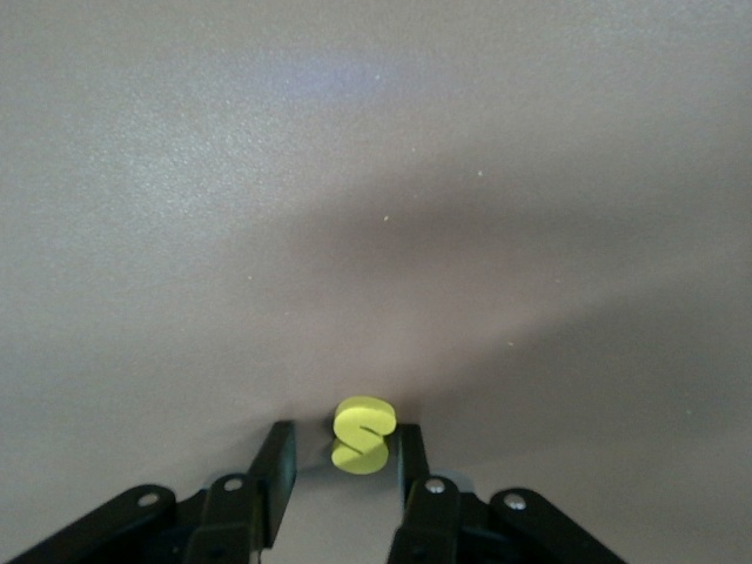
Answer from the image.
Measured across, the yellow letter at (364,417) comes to 1.5 cm.
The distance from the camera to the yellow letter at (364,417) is 14.4 cm.
